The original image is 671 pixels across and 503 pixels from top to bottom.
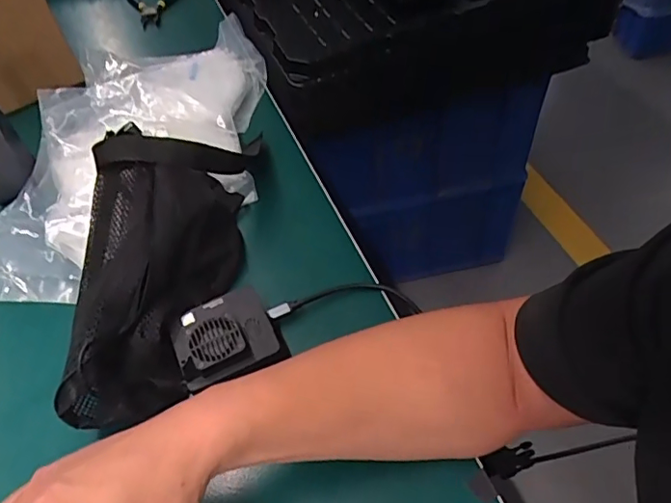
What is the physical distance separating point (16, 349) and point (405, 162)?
669mm

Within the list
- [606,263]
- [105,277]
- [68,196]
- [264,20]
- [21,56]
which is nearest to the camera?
[606,263]

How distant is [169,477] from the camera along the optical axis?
0.276 meters

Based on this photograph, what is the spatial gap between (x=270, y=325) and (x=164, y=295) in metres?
0.087

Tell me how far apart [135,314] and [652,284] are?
34.3 cm

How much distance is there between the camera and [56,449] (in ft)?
1.461

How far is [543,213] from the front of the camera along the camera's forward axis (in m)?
1.253

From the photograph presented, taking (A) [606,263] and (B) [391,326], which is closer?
(A) [606,263]

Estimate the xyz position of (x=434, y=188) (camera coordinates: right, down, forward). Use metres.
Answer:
(0.192, -0.123, 1.064)

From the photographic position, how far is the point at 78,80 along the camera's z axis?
0.652 m

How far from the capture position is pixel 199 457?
28.3 cm

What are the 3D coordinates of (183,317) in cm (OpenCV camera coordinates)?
(-12.2, 5.3, 43.5)

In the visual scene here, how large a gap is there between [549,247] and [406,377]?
1105mm

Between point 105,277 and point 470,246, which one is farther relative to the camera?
point 470,246

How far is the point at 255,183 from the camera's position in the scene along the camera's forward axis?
54.8cm

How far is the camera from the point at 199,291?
0.460 m

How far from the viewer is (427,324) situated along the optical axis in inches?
14.45

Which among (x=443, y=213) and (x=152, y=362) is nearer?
(x=152, y=362)

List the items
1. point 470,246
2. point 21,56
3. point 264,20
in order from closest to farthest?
point 21,56, point 264,20, point 470,246

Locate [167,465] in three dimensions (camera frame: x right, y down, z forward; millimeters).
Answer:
(-87, 110, 277)

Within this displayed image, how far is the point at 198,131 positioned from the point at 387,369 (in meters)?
0.351

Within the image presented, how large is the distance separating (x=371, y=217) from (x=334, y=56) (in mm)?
452

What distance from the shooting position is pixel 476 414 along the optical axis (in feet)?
1.133
